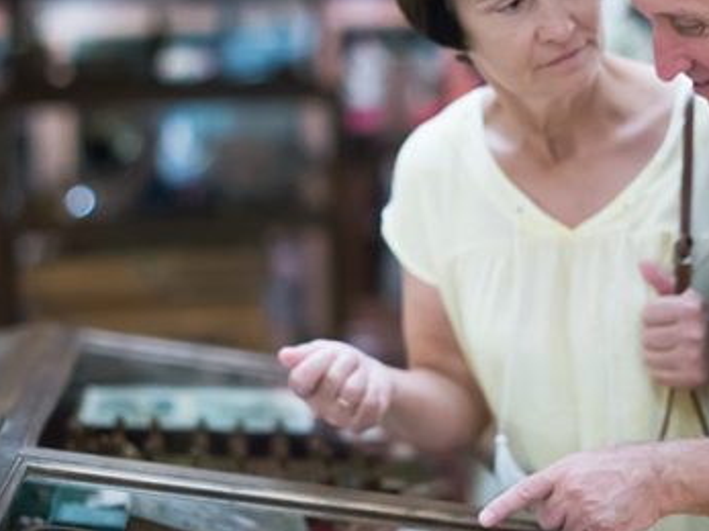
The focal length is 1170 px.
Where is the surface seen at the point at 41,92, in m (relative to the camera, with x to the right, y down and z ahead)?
(-1.24, -0.69, 4.81)

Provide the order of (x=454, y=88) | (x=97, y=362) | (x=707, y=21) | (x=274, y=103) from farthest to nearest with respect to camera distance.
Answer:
(x=454, y=88) > (x=274, y=103) > (x=97, y=362) > (x=707, y=21)

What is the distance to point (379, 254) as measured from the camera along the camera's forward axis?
7846 millimetres

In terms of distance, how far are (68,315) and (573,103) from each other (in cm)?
328

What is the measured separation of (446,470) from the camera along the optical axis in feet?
5.98

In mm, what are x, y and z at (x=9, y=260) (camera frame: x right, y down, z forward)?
(-1381, -19, 4839)

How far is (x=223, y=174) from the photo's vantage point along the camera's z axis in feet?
17.7

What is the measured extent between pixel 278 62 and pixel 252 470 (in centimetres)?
380

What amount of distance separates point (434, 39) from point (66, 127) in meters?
4.58

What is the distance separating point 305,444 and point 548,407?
482mm

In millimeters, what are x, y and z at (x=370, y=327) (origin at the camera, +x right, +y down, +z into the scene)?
(100, 370, 6933)

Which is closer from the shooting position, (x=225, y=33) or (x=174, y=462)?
(x=174, y=462)

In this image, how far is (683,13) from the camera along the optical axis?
122 cm

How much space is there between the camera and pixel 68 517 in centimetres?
118

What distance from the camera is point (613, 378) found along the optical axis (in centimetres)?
151

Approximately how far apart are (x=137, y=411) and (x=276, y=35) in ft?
11.8

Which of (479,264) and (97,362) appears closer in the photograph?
(479,264)

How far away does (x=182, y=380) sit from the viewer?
2261 mm

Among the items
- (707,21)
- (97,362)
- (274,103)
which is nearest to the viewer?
(707,21)

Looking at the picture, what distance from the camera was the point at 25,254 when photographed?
5.23 meters

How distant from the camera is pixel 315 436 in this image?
1.92 m

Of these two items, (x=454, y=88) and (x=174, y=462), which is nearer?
(x=174, y=462)

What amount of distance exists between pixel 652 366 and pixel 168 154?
4.41 meters
